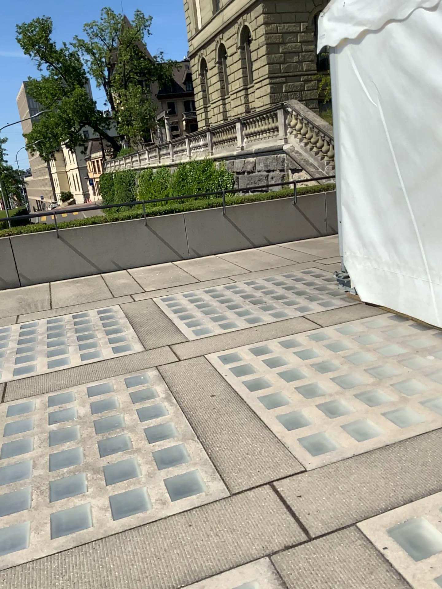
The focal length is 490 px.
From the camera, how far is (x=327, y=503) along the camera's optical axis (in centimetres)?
211

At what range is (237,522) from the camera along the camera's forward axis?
2.06 m

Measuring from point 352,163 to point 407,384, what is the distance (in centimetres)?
242

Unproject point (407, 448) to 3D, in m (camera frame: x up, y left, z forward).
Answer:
(-0.80, -0.94, 2.44)

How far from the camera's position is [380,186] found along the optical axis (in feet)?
14.0

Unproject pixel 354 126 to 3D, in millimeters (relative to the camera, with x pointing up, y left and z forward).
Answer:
(1529, -1274, 4617)

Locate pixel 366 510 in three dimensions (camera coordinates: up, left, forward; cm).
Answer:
(-94, -61, 205)

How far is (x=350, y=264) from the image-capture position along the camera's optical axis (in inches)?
194

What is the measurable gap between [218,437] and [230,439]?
0.22 ft

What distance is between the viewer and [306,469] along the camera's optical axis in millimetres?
2346

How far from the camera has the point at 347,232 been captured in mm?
4895

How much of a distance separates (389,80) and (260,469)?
3138 millimetres

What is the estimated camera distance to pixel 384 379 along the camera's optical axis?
10.6 ft

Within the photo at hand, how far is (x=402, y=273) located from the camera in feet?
13.8

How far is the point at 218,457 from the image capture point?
2.49 metres

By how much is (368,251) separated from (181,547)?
338cm
